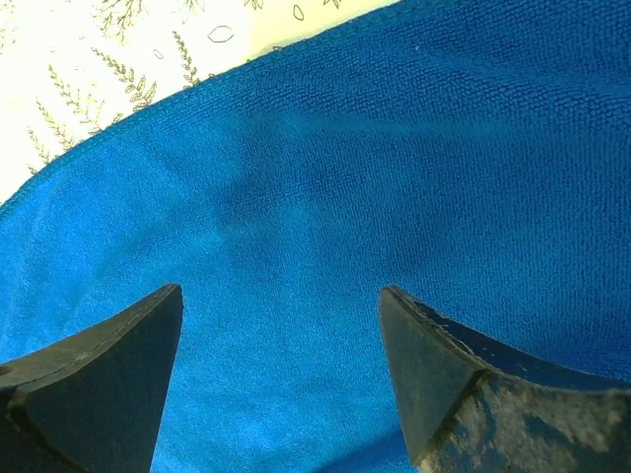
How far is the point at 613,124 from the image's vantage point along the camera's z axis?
4.79 inches

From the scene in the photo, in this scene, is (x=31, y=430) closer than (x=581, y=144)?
Yes

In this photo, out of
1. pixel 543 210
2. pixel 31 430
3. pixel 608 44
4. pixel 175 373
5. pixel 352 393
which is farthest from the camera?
pixel 175 373

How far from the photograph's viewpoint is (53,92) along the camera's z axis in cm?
18.8

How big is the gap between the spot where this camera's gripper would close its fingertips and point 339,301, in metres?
0.037

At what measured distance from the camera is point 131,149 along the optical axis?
7.19 inches

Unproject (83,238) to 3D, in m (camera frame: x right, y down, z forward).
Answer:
(-0.123, 0.001, 0.216)

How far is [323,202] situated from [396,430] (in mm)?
108

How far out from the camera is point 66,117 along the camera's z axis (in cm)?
19.1

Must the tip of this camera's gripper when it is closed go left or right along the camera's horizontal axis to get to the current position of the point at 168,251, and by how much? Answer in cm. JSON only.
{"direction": "left", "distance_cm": 5.7}

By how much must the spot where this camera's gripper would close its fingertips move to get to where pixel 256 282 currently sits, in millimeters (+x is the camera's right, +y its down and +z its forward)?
(-13, 1, 38)

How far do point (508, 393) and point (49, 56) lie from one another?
0.702ft

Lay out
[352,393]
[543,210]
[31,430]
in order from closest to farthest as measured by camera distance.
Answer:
[31,430] < [543,210] < [352,393]

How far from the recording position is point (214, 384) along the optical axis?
22.3 centimetres

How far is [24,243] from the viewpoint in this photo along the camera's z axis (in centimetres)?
23.6

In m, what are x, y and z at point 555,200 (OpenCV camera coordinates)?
(0.072, -0.011, 0.135)

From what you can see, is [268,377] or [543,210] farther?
[268,377]

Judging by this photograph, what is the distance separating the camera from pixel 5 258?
0.250m

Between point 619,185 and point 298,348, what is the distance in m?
0.132

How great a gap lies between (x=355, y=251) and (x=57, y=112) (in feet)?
0.502

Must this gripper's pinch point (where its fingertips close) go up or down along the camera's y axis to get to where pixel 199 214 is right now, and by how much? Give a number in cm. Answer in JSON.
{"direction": "up", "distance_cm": 2.9}

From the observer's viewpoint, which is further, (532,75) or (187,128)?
(187,128)

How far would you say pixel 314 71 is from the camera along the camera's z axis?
144 millimetres

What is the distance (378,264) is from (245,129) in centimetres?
7.2

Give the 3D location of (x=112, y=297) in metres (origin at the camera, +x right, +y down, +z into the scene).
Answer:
(-0.111, 0.033, 0.225)

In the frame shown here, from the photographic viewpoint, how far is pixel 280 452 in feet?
0.738

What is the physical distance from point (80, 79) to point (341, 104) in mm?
120
